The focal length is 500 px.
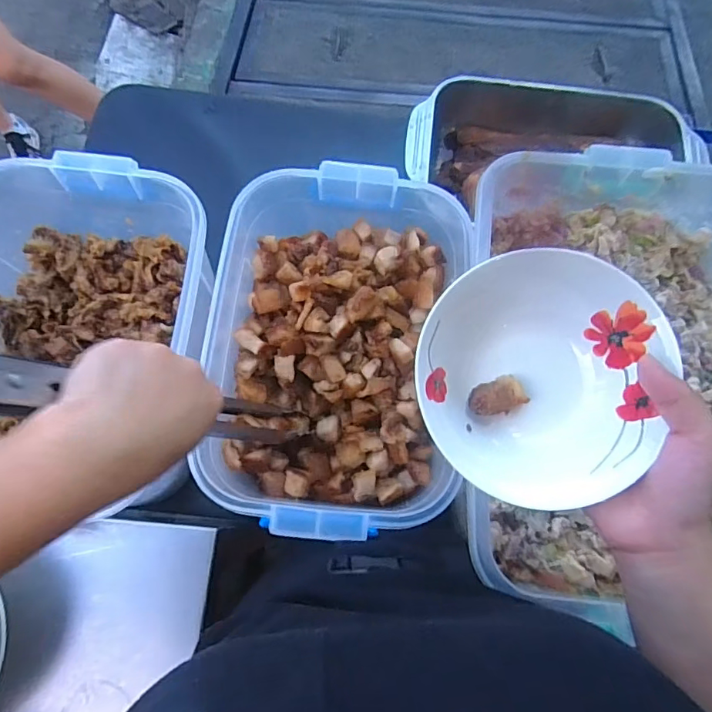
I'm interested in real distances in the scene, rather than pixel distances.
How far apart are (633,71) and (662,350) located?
1.856m

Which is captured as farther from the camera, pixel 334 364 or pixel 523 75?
pixel 523 75

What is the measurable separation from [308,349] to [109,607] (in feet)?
0.945

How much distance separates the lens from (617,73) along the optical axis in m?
1.680

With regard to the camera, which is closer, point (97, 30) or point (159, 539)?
point (159, 539)

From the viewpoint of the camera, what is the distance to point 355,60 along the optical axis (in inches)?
68.25

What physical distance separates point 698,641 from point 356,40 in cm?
198.4

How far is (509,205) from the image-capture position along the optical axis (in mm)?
519

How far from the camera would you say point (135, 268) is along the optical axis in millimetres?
579

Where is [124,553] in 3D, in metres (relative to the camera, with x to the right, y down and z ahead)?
(-0.201, 0.172, 0.431)

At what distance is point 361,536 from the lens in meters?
0.405

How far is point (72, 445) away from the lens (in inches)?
8.78

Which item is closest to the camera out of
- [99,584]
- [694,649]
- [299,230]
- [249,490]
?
[694,649]

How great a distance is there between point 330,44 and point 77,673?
1931 mm

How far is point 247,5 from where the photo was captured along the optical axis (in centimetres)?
181.2

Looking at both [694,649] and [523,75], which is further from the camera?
[523,75]

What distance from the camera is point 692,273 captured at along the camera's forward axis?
0.526 meters

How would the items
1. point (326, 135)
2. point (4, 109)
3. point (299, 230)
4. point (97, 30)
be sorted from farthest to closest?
1. point (97, 30)
2. point (4, 109)
3. point (326, 135)
4. point (299, 230)

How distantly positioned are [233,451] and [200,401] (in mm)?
230

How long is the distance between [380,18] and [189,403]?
6.549ft

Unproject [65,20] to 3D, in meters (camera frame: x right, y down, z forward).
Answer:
(-1.082, -1.248, 1.844)

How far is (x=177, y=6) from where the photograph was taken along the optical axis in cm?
192.9

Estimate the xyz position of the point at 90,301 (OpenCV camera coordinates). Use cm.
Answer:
(-30.2, -6.2, 56.5)
